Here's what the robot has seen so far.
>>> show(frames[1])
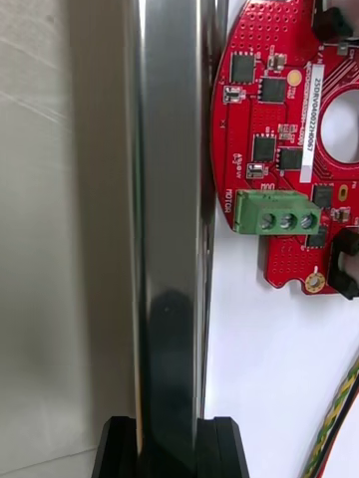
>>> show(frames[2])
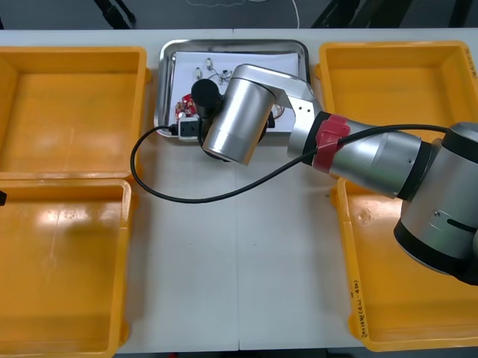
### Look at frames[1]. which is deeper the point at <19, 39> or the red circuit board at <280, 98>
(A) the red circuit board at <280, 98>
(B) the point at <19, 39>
(A) the red circuit board at <280, 98>

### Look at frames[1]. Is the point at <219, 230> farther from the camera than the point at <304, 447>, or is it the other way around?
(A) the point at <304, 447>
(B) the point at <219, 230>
(A) the point at <304, 447>

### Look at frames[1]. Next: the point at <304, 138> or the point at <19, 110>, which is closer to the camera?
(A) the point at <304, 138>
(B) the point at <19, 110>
(B) the point at <19, 110>

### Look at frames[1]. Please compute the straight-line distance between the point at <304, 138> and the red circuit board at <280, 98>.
1.2 cm

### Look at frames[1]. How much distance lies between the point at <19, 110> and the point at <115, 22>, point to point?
2.7 cm

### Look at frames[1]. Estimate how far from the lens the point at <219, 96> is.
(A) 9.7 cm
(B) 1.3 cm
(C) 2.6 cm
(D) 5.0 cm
(A) 9.7 cm

